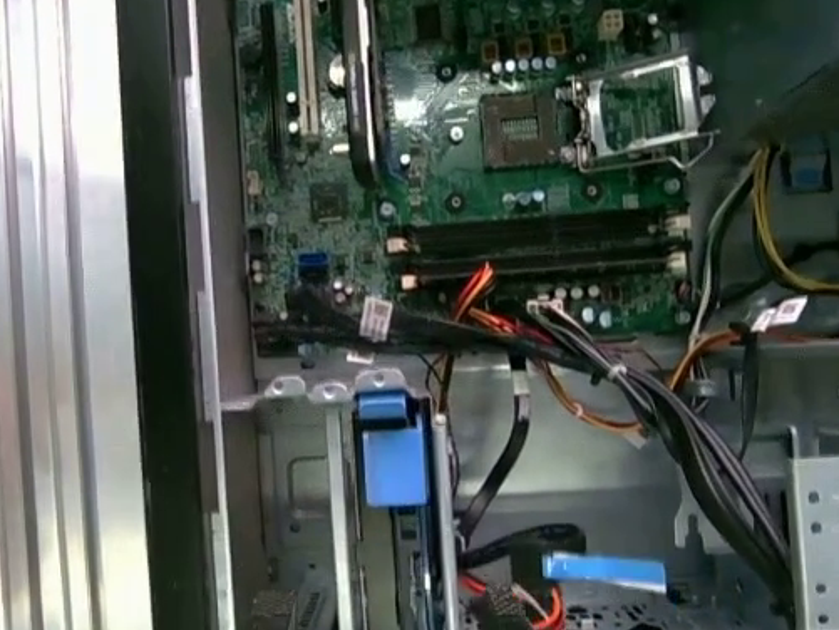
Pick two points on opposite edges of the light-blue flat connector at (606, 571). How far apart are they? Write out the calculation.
Physical span ≈ 3.4 cm
Endpoints: (541, 566), (666, 577)
Apparent span = sqrt((666 - 541)^2 + (577 - 566)^2) = 125 px
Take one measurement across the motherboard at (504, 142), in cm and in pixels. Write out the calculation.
Physical span ≈ 25.2 cm
Endpoints: (241, 142), (705, 142)
Apparent span = 705 - 241 = 464 px
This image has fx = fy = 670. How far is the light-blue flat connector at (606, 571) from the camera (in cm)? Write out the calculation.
Depth = focal length * physical span / apparent span = 670 * 3.4 / 125 = 18.2 cm
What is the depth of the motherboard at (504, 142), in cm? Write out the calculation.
Depth = focal length * physical span / apparent span = 670 * 25.2 / 464 = 36.4 cm
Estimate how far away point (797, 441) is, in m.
0.271
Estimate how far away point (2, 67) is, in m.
0.417
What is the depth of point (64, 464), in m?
0.407
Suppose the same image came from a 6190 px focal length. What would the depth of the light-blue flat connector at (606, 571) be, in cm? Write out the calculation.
Depth = focal length * physical span / apparent span = 6190 * 3.4 / 125 = 168.4 cm
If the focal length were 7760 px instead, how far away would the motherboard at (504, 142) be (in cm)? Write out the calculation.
Depth = focal length * physical span / apparent span = 7760 * 25.2 / 464 = 421.4 cm
